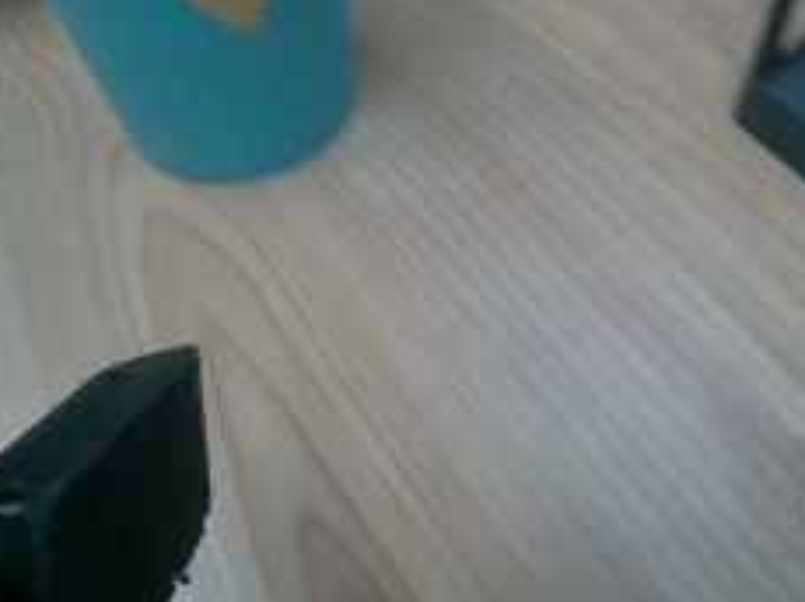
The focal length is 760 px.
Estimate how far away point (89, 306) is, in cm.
16.7
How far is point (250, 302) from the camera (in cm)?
16.6
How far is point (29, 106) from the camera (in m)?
0.207
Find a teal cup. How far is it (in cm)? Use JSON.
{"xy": [204, 15], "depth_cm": 14.8}
